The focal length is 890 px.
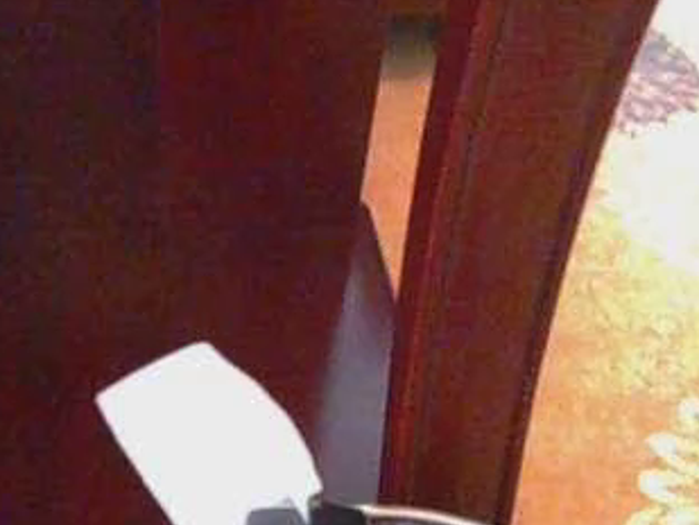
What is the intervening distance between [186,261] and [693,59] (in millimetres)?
894

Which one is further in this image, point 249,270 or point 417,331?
point 249,270

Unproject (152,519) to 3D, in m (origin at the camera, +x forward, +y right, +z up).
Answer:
(0.601, -0.138, -0.180)

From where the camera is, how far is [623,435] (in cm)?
80.7

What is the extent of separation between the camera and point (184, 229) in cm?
77.7

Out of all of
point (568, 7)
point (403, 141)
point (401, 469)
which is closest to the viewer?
point (568, 7)

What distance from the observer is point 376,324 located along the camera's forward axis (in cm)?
76.3

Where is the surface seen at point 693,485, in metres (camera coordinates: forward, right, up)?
(0.776, 0.292, -0.191)

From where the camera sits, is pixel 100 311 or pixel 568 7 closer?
pixel 568 7

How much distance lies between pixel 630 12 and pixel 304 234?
0.502m

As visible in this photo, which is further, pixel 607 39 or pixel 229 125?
pixel 229 125

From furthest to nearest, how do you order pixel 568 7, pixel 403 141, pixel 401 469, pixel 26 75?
pixel 403 141, pixel 26 75, pixel 401 469, pixel 568 7

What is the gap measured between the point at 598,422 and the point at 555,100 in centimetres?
51.0

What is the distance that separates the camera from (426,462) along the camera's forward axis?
0.486m

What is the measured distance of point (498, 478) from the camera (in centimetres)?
50.8

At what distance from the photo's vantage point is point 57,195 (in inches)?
28.75

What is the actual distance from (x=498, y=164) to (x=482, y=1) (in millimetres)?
78

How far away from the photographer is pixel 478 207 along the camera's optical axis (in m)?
0.400

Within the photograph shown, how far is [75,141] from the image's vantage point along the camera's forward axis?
2.329ft

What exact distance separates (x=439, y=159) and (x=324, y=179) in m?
0.417

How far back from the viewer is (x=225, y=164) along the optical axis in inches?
29.96

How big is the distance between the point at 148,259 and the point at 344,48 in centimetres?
24.8

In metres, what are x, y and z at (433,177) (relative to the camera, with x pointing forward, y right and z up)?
(0.394, 0.035, 0.036)
